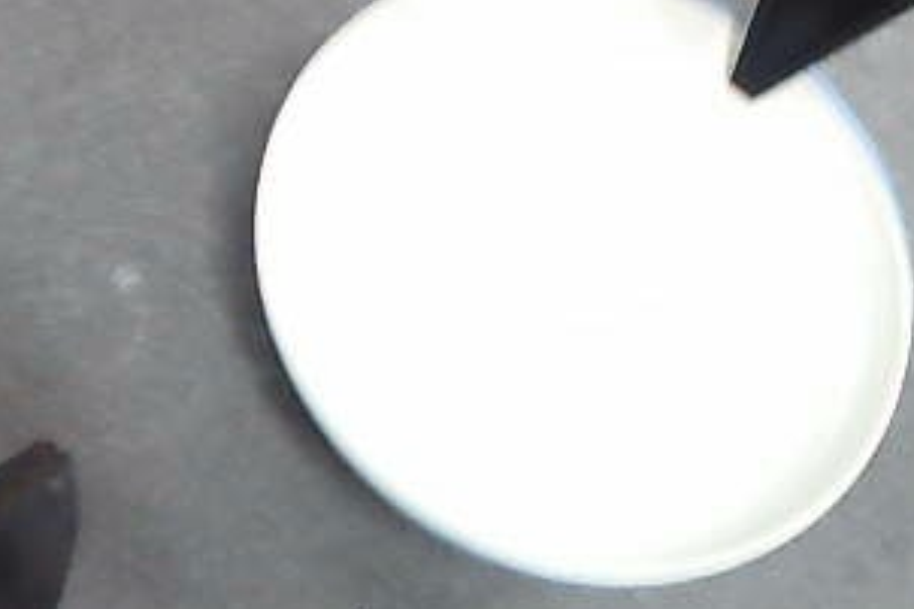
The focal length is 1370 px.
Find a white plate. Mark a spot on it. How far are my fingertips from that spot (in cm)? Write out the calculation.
Where the fingertips would meet: pixel (599, 474), depth ~ 12.3 cm
White plate: pixel (588, 292), depth ~ 45.4 cm
Ahead = object depth - fingertip depth = 45.4 - 12.3 = 33.1 cm
Right of the fingertips ~ -0.1 cm
Down from the fingertips ~ 1.9 cm
Straight-line distance = sqrt(ahead**2 + right**2 + down**2) = sqrt(33.1**2 + (-0.1)**2 + 1.9**2) = 33.2 cm
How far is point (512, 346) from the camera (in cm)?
43.6
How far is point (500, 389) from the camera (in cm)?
42.6
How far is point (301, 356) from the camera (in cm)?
40.3
